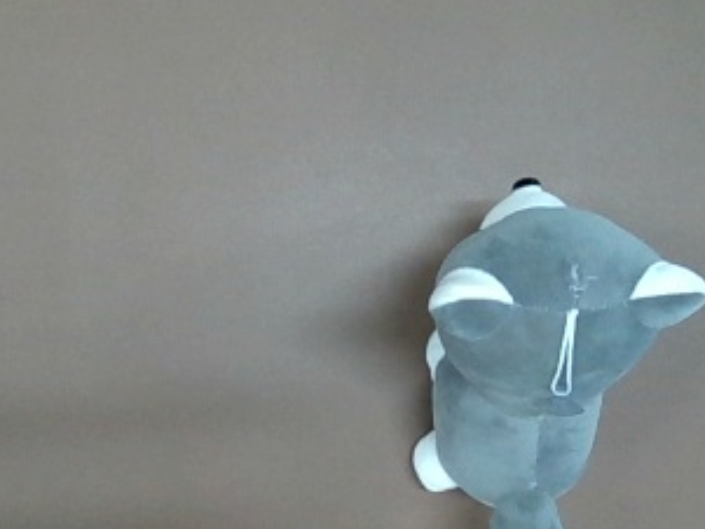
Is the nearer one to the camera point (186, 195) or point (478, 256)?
point (478, 256)

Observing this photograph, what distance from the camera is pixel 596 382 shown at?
48.0 centimetres

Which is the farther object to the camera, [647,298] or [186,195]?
[186,195]

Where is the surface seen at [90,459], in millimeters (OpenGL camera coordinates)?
(-174, -130, -584)

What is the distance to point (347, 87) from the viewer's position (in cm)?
60.6

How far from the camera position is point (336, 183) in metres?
0.603

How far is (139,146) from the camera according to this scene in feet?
1.947

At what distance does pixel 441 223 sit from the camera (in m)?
0.608

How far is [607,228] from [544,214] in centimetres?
3.3

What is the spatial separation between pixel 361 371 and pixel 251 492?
11.0 cm

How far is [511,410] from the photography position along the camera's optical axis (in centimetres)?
50.2

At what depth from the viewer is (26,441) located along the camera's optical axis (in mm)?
581

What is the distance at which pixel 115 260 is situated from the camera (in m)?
0.590

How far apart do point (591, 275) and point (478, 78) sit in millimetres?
204

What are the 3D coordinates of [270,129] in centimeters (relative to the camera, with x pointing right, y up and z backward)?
(-5.4, 8.6, -60.1)

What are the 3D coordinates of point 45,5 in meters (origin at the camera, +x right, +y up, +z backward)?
(-0.197, 0.165, -0.591)

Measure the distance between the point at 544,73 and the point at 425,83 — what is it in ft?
0.258

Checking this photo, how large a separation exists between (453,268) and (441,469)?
17.7 centimetres

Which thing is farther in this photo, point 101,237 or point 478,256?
point 101,237

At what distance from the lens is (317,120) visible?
0.603 m

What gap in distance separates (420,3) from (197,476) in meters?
0.342
